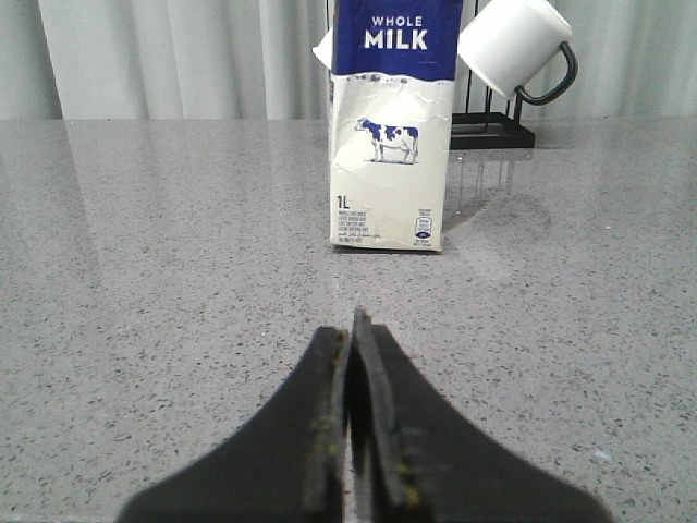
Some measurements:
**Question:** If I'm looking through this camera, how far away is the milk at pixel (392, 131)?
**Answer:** Roughly 0.319 meters.

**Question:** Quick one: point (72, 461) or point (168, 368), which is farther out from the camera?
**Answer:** It would be point (168, 368).

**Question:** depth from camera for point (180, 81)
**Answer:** 0.729 meters, roughly.

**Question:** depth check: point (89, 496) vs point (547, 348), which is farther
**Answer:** Farther: point (547, 348)

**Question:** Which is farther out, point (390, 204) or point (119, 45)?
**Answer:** point (119, 45)

